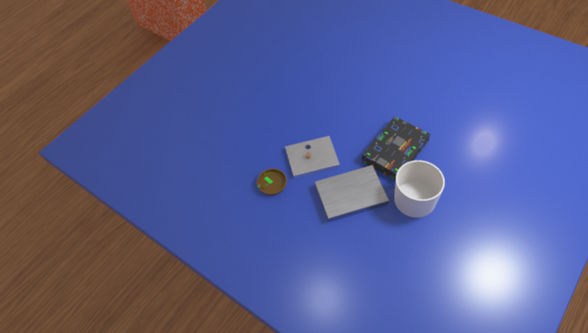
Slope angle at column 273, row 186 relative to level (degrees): 0
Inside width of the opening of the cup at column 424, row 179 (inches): 3
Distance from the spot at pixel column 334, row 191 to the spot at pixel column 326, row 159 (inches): 3
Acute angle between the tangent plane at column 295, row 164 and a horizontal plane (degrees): 0
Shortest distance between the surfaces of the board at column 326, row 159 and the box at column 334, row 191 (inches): 1
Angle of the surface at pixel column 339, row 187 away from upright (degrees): 90
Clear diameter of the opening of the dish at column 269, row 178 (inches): 2
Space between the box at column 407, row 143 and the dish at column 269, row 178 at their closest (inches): 6
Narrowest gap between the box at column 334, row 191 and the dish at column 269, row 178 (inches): 2
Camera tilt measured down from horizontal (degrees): 56
